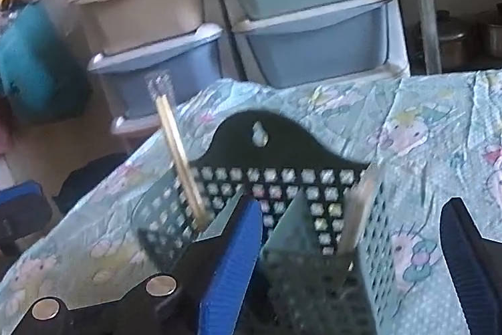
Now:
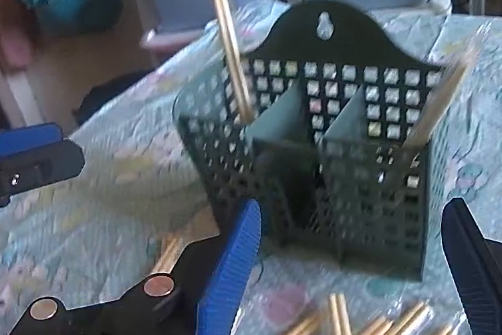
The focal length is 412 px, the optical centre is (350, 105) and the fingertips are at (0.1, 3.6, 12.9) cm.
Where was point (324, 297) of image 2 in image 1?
out of view
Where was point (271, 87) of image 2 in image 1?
[221, 191]
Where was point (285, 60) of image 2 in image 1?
[229, 167]
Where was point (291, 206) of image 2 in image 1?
[252, 303]
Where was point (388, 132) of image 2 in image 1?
[333, 226]
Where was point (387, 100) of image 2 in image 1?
[327, 198]
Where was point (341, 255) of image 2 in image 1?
out of view
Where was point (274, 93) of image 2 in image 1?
[225, 196]
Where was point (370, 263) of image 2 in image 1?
out of view
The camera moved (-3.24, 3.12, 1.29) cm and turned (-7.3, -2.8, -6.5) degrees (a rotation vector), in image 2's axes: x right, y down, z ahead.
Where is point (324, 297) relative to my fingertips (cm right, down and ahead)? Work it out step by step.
In image 1: out of view, so can't triangulate
Estimated depth ≈ 25.1 cm
Right of the camera ≈ -1.7 cm
Down from the camera ≈ 12.7 cm
From the fingertips = (right, down, depth) - fingertips = (-1.7, 12.7, 25.1) - (0.1, 3.6, 12.9) = (-1.8, 9.1, 12.2) cm
Would closing now pinch that exact spot? no
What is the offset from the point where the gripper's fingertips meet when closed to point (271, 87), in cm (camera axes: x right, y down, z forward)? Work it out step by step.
In image 1: (221, 191)
Lens distortion: too large to triangulate
Estimated depth ≈ 31.3 cm
Right of the camera = (x - centre x) · depth / focal length = (271 - 350) · 31.3 / 412 = -6.0 cm
Down from the camera = (y - centre y) · depth / focal length = (87 - 105) · 31.3 / 412 = -1.4 cm
From the fingertips = (right, down, depth) - fingertips = (-6.0, -1.4, 31.3) - (0.1, 3.6, 12.9) = (-6.1, -5.0, 18.4) cm
Would closing now pinch that exact spot? no
